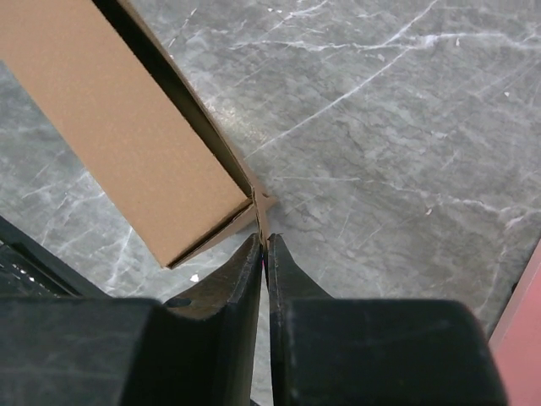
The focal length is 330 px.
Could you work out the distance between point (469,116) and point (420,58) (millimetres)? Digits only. 82
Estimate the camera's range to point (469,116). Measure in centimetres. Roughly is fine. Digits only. 36
